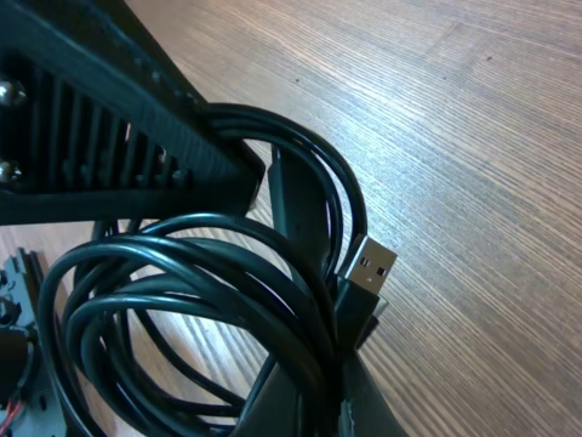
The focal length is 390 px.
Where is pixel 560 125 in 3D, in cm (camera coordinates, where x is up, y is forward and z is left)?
(6.1, 24.4, -17.8)

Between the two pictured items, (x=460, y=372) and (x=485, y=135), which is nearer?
(x=460, y=372)

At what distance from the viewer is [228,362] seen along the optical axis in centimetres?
29.9

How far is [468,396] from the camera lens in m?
0.21

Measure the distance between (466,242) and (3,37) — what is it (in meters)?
0.24

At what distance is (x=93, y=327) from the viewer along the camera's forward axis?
0.11 m

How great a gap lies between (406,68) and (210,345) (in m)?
0.28

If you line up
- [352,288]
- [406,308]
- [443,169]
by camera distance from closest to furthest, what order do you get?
1. [352,288]
2. [406,308]
3. [443,169]

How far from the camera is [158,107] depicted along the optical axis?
0.328 feet

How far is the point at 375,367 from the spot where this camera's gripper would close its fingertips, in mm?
169

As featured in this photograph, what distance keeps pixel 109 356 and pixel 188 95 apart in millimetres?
77

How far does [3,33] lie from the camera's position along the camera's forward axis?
0.293ft

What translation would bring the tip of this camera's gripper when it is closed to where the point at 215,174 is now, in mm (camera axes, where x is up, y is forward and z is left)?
(47, 15, 28)

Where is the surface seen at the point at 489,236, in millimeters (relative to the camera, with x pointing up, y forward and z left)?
(-11, 241, -127)

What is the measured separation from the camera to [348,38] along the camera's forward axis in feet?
1.21

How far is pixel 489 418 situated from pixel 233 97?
1.176 feet

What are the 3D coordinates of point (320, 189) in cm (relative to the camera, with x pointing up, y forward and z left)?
(0.8, 11.5, -0.9)

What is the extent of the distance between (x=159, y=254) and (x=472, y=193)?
0.747 feet

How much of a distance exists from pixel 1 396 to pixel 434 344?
0.34 metres

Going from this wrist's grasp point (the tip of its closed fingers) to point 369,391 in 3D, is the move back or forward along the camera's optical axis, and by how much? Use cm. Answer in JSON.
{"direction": "back", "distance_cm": 2.7}

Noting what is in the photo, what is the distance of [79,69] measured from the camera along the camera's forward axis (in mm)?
94

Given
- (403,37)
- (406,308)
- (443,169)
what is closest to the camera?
(406,308)

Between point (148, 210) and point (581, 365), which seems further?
point (581, 365)

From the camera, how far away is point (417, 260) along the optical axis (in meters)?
0.26

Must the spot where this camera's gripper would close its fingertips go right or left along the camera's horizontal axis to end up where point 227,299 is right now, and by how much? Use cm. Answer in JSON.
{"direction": "left", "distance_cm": 2.1}

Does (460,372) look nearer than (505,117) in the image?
Yes

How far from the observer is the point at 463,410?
213 mm
